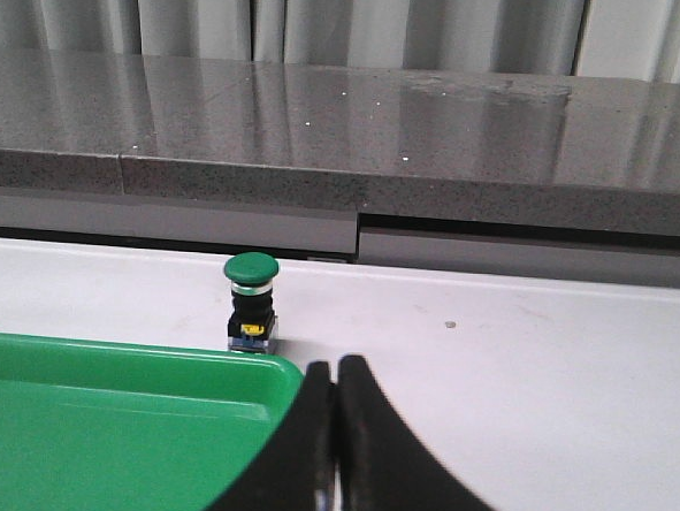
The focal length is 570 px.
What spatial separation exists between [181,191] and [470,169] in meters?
0.27

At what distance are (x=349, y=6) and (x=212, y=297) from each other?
648 millimetres

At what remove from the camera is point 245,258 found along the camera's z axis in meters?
0.40

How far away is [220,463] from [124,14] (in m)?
0.93

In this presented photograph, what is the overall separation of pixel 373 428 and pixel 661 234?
0.50 m

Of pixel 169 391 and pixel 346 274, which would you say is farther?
pixel 346 274

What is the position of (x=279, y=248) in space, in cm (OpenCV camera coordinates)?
(-6.2, -0.8, 57.0)

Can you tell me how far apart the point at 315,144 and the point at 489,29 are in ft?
1.79

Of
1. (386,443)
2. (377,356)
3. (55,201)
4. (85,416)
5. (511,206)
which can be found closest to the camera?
(386,443)

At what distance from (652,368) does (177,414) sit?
0.34 m

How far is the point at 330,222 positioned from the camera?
1.803 feet

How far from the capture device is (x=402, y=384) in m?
0.40

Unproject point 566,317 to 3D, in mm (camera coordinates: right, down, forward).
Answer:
(192, 52, 488)

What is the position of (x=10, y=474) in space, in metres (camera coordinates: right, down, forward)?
(-0.184, 0.122, 0.318)

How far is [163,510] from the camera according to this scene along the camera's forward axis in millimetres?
301

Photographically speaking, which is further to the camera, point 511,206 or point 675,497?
point 511,206

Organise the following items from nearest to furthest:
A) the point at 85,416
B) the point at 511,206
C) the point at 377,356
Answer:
1. the point at 85,416
2. the point at 377,356
3. the point at 511,206

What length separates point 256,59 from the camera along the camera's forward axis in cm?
102.3

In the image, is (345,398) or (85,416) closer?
(345,398)

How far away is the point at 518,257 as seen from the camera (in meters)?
0.54

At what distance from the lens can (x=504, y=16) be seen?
971 mm

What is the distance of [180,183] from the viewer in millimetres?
531

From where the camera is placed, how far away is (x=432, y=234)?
544 millimetres
